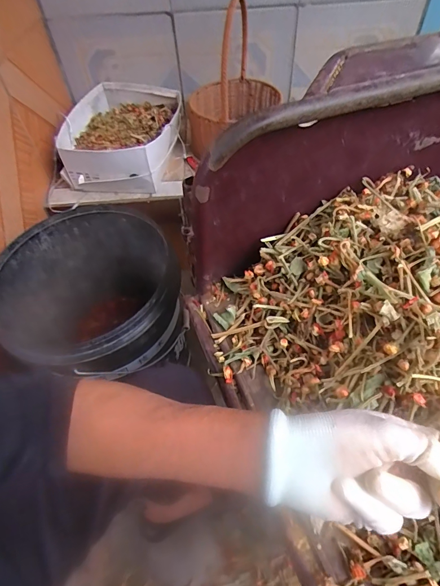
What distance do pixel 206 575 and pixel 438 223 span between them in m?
0.654

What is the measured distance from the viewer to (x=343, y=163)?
0.384m

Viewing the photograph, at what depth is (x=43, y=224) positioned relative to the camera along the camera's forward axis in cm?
61.8

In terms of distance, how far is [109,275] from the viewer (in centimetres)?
76.6

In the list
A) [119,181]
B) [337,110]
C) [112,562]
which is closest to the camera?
[337,110]

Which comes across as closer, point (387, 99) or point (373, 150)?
point (387, 99)

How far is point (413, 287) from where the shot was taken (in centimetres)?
32.0

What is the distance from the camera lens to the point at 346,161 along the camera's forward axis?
0.383 metres

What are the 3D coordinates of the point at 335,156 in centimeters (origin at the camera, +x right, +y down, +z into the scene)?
(12.2, -14.5, 37.2)

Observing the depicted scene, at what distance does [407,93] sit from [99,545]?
2.615ft

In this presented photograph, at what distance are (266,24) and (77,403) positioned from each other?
0.943m

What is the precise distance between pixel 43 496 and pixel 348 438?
313mm

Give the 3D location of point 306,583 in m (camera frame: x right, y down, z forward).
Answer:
(0.071, 0.240, 0.291)

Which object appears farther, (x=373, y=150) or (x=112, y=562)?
(x=112, y=562)

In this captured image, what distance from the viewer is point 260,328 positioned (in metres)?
0.401

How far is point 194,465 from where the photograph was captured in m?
0.252

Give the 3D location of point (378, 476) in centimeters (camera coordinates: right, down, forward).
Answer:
(9.6, 11.1, 21.3)

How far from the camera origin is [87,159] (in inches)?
27.22

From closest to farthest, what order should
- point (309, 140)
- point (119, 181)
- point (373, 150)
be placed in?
point (309, 140) → point (373, 150) → point (119, 181)

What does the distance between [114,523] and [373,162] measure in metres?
0.717

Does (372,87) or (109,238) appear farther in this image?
(109,238)

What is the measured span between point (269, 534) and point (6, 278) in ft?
2.091

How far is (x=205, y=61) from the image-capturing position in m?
0.892
